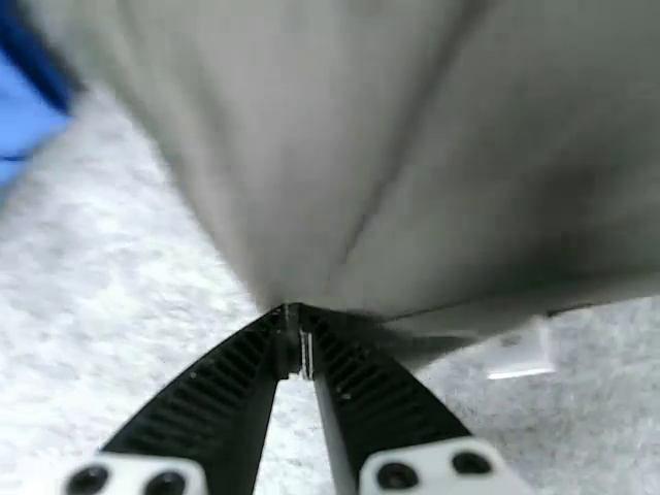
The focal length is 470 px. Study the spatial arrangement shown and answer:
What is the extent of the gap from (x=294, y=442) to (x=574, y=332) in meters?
0.10

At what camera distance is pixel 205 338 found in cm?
14.2

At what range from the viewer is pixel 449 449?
0.252ft

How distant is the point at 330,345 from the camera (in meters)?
0.11

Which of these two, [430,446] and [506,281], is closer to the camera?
[430,446]

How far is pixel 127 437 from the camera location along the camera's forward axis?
0.08 m

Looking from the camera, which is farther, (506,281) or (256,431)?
(506,281)

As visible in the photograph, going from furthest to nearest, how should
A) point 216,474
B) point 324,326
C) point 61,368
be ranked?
point 61,368
point 324,326
point 216,474

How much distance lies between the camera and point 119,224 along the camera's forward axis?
0.398 ft

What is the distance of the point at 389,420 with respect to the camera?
0.09 metres

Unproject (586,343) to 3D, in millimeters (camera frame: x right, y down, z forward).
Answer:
(83, 32, 146)

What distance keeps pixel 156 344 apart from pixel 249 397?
5.8 cm

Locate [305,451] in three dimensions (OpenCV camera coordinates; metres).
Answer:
(-0.004, 0.071, 0.161)

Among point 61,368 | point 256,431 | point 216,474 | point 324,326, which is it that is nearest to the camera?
point 216,474

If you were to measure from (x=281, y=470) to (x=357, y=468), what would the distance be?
0.330 ft

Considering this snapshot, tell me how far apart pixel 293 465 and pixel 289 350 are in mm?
66

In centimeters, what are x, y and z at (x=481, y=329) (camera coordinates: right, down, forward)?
(4.7, 2.5, 13.6)

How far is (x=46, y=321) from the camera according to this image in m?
0.14

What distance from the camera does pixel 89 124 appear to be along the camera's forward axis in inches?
4.42

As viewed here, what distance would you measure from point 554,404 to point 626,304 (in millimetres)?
43

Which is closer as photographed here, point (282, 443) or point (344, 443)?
point (344, 443)

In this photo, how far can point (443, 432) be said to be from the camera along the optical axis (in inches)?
3.32
